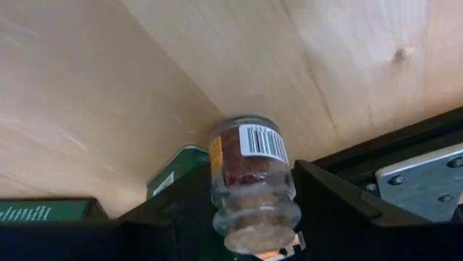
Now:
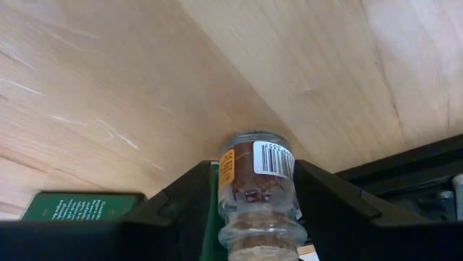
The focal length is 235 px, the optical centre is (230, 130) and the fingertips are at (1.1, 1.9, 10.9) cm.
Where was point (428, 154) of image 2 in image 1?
[358, 152]
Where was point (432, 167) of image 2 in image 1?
[361, 163]
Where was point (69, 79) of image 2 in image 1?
[8, 77]
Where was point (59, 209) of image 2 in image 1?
out of view
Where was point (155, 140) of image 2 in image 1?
[105, 141]
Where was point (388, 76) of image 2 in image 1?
[319, 83]
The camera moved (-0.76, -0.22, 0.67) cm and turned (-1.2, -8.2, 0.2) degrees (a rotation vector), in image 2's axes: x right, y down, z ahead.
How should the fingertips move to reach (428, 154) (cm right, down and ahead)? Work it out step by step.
Same point in image 1: (358, 152)
Lens distortion: small
Without the rotation = (358, 152) rotated by (1.2, 8.2, -0.2) degrees = (405, 148)
Shift in x = 405 − 428 = -23 px
Pixels from centre = 405 − 230 = 175 px
Depth = (focal length × move right − pixels from centre × move ahead) ÷ shift = (235 × (-0.76) − 175 × 0.67) ÷ (-23) = (-178.6 − 117.25) ÷ (-23) = -295.85 ÷ (-23) = 12.9 cm
Right of the camera = (x − centre x) × depth ÷ focal length = (428 − 230) × 12.9 ÷ 235 = 10.9 cm
Down from the camera = (y − centre y) × depth ÷ focal length = (154 − 130) × 12.9 ÷ 235 = 1.3 cm
Offset = (right, down, depth) − fingertips = (10.9, 1.3, 12.9) − (1.1, 1.9, 10.9) = (9.8, -0.6, 2.0) cm
Between the fingers? no
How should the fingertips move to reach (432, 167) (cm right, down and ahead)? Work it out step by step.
Same point in image 1: (361, 163)
Lens distortion: small
Without the rotation = (361, 163) rotated by (1.2, 8.2, -0.2) degrees = (409, 160)
Shift in x = 409 − 432 = -23 px
Pixels from centre = 409 − 230 = 179 px
Depth = (focal length × move right − pixels from centre × move ahead) ÷ shift = (235 × (-0.76) − 179 × 0.67) ÷ (-23) = (-178.6 − 119.93) ÷ (-23) = -298.53 ÷ (-23) = 13.0 cm
Right of the camera = (x − centre x) × depth ÷ focal length = (432 − 230) × 13.0 ÷ 235 = 11.2 cm
Down from the camera = (y − centre y) × depth ÷ focal length = (167 − 130) × 13.0 ÷ 235 = 2.0 cm
Offset = (right, down, depth) − fingertips = (11.2, 2.0, 13.0) − (1.1, 1.9, 10.9) = (10.1, 0.1, 2.1) cm
Between the fingers? no
